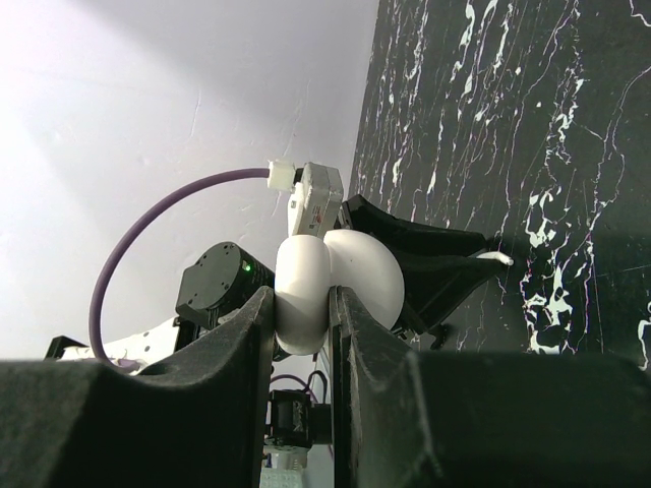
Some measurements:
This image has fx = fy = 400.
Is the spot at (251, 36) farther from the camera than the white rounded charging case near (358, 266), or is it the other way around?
the spot at (251, 36)
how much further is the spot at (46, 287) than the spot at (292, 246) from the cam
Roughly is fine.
about 65 centimeters
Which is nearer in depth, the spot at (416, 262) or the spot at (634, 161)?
the spot at (634, 161)
